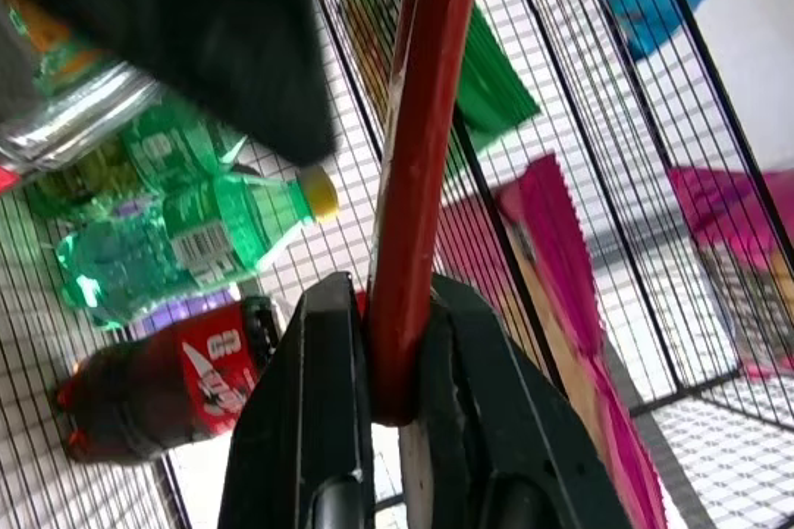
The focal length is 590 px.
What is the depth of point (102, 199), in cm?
33.0
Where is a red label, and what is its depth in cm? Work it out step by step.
Location: (217, 368)
Edge pixels: (185, 379), (252, 362)
Apparent span = √((252 - 185)² + (379 - 362)²) = 69 px
True span ≈ 3.1 cm
Distance from the camera = focal length · true span / apparent span = 590 · 3.1 / 69 = 26.5 cm
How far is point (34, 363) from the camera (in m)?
0.269
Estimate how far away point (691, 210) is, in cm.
38.5
